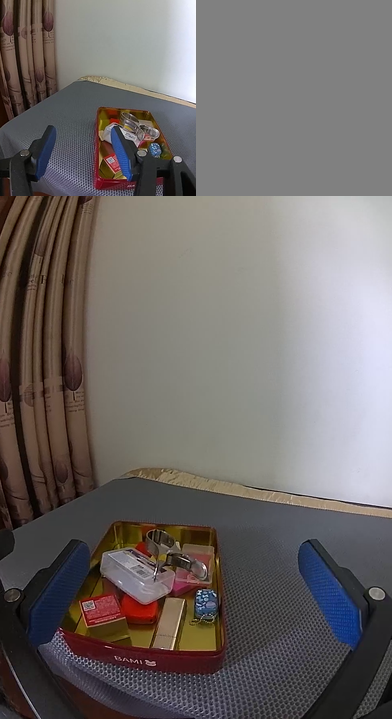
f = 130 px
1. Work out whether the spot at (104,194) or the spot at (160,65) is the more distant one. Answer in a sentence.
Of the spot at (104,194) and the spot at (160,65), the one sitting further away is the spot at (160,65).
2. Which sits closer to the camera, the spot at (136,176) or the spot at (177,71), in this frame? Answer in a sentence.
From the camera's viewpoint, the closer of the spot at (136,176) and the spot at (177,71) is the spot at (136,176).
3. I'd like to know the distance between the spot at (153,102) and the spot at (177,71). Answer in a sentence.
The distance from the spot at (153,102) to the spot at (177,71) is 241 millimeters.
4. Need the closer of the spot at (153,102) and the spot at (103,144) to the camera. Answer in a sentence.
For the spot at (153,102) versus the spot at (103,144), closer to the camera is the spot at (103,144).
